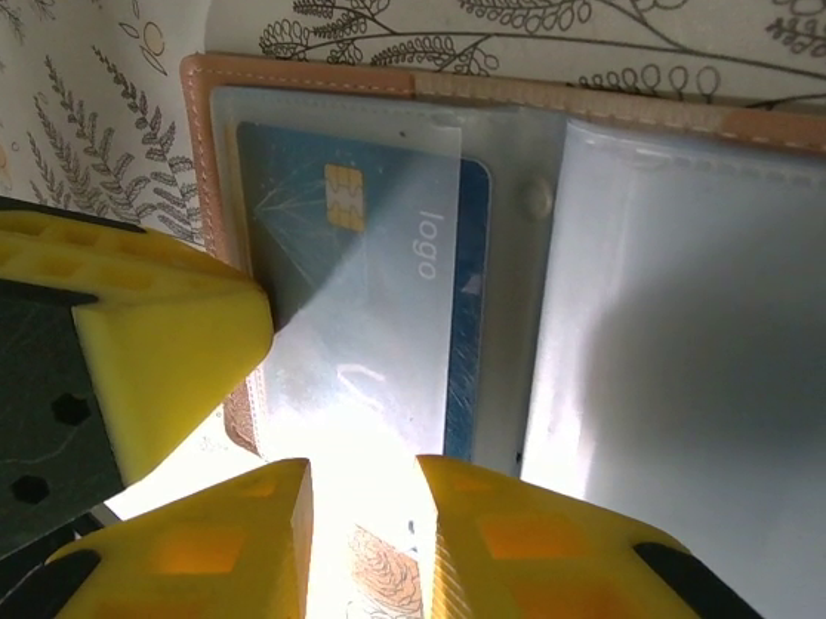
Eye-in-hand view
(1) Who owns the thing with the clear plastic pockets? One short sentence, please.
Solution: I can't tell from the photo who owns it.
(2) the move, not forward, that aims the claw at the open card holder located at (324, 74)?
Solution: Move 7 millimeters left and 59 millimeters up.
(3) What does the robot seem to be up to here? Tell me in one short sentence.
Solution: It seems to be handling a card that sits in a clear sleeve.
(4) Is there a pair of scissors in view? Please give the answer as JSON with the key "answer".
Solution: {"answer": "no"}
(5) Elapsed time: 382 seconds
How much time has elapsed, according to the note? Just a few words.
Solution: 382 seconds
(6) how far forward along the approach axis is the teal-blue credit card located at (367, 293) relative to the finger tips
Solution: 22 millimeters or so.
